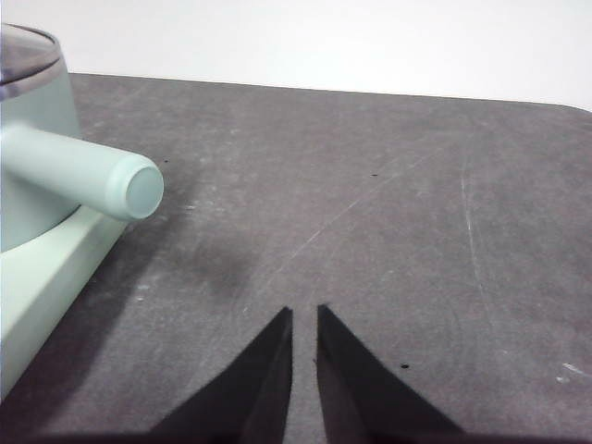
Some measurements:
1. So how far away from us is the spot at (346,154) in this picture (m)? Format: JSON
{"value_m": 0.48}
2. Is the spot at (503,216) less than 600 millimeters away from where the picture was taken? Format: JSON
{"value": true}
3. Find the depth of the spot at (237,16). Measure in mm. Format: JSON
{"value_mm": 628}
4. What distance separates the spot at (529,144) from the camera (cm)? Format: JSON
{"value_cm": 54}
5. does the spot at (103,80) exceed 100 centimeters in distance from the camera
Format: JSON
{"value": false}
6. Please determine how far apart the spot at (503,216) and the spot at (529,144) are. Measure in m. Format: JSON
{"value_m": 0.20}
